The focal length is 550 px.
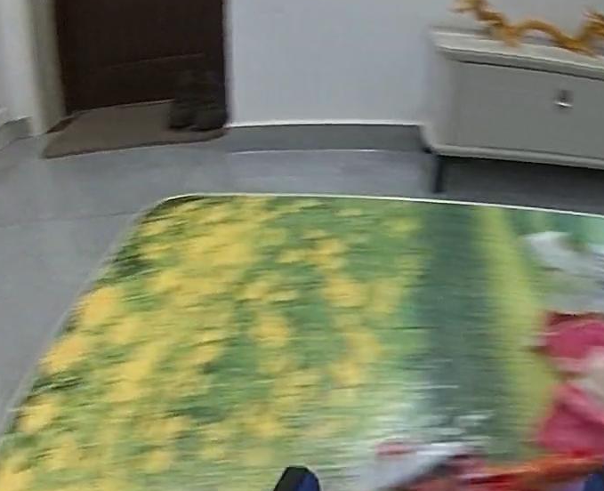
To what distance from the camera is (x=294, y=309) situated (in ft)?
1.060

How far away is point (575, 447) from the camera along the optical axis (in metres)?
0.207

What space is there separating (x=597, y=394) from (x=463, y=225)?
20.1cm

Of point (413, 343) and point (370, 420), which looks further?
point (413, 343)

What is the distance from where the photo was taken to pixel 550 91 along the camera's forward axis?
1.240 m

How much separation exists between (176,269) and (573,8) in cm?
148.9

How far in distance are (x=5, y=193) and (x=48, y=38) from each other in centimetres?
81.2

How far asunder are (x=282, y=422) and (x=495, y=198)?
4.184 ft

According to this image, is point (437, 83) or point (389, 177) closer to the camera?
point (437, 83)

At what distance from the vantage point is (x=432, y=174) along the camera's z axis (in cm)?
144.4

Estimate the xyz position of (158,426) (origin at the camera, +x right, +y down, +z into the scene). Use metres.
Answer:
(-0.075, 0.085, 0.257)

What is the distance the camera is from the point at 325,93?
162.4 cm

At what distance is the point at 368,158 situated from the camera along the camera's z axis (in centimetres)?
164.7

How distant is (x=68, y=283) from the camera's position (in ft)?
4.062

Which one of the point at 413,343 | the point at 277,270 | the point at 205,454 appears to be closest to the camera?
the point at 205,454

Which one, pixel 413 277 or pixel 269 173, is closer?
pixel 413 277

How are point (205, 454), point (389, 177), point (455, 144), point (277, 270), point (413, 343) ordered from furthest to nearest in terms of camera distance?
point (389, 177)
point (455, 144)
point (277, 270)
point (413, 343)
point (205, 454)

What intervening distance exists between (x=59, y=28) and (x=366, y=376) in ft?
7.998

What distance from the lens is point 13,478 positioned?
0.233 metres

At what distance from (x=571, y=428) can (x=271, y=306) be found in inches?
7.29

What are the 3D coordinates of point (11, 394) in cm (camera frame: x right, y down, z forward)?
(-59.3, 25.5, 94.6)

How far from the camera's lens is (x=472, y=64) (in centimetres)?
123.0

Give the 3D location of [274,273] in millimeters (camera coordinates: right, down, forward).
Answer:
(-18, 18, 355)
